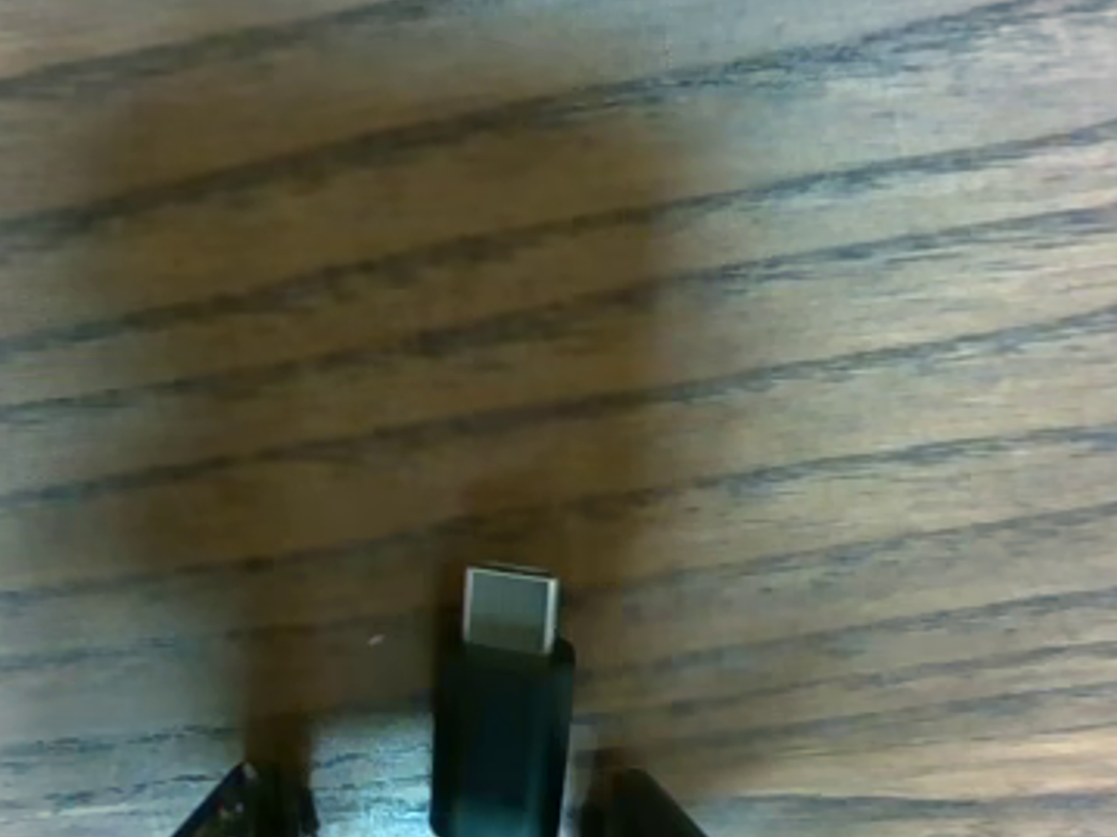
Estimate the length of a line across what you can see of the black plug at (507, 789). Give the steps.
Physical span ≈ 1.1 cm
Edges: (435, 786), (562, 793)
Span in pixels = √((562 − 435)² + (793 − 786)²) = 127 px
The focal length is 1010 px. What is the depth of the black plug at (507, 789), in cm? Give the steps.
Depth = focal length × physical span ÷ span in pixels = 1010 × 1.1 ÷ 127 = 8.7 cm
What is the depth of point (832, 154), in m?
0.082
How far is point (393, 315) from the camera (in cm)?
8.5
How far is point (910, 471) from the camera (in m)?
0.089
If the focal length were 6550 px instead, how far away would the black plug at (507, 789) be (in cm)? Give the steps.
Depth = focal length × physical span ÷ span in pixels = 6550 × 1.1 ÷ 127 = 56.7 cm
